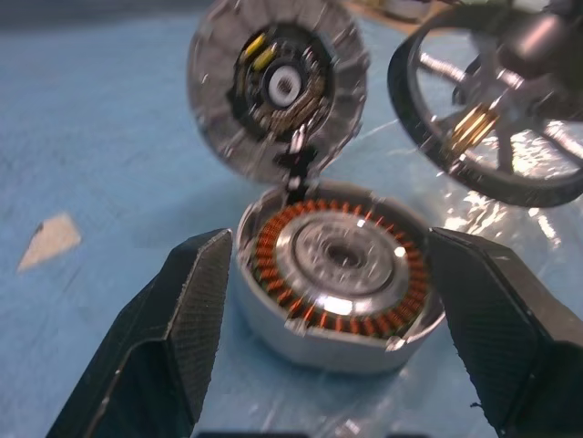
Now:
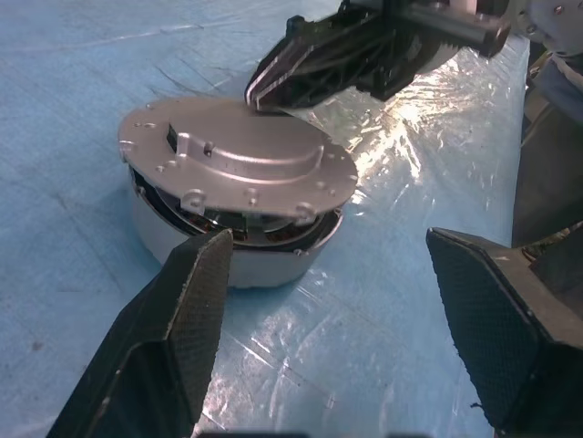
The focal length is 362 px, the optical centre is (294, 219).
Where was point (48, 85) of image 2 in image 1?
[187, 179]
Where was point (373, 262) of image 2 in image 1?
hidden
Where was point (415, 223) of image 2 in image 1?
hidden
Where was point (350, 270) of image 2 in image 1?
hidden
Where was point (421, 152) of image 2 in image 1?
[557, 222]
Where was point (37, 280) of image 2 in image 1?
hidden
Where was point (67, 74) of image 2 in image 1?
[202, 167]
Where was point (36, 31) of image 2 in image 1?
[178, 132]
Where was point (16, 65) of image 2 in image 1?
[164, 164]
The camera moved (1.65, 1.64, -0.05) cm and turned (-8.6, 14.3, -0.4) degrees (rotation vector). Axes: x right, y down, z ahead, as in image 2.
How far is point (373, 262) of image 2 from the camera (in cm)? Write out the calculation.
In image 1: hidden, so can't triangulate
Depth by eye ≈ 19.8 cm
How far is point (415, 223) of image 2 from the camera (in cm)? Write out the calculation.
In image 1: hidden, so can't triangulate
Depth by eye ≈ 23.3 cm
